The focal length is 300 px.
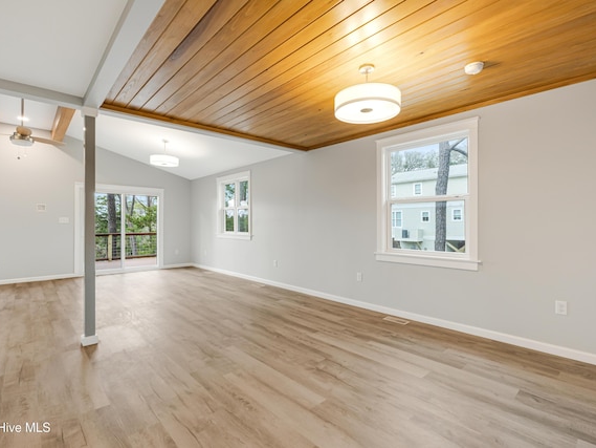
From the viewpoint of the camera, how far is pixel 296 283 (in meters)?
5.13

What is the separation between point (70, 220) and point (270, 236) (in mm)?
4436

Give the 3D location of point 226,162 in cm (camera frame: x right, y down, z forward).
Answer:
(-151, -130, 619)

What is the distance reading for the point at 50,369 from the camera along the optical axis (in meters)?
2.37

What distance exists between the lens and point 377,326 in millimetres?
3411

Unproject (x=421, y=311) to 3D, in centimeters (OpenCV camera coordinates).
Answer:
(147, 104, 358)

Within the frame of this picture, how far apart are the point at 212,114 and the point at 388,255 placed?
9.20 ft

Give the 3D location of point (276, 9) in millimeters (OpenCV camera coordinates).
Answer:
(-132, -1264, 1748)

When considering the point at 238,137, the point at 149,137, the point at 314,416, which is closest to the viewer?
the point at 314,416

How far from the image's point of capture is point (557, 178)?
2.72 metres

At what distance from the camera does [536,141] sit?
2819mm

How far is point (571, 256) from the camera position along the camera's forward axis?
267cm

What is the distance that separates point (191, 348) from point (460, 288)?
287 cm

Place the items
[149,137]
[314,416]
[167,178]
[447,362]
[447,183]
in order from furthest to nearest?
[167,178], [149,137], [447,183], [447,362], [314,416]

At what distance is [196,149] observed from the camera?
5736 mm

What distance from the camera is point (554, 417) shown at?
1.87 meters

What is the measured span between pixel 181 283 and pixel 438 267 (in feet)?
14.9

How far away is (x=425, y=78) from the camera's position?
8.45 ft

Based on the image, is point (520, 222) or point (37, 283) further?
point (37, 283)

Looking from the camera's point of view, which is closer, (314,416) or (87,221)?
(314,416)

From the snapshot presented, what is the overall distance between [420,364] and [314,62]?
2.62m

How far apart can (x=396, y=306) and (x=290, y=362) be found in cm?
184
